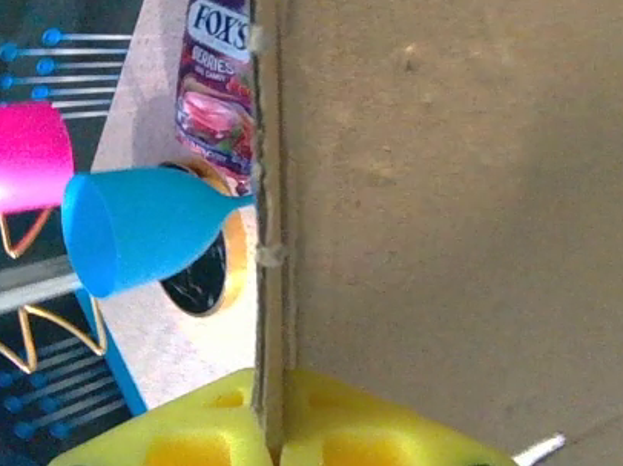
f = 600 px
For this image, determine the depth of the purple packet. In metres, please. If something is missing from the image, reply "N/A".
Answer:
0.473 meters from the camera.
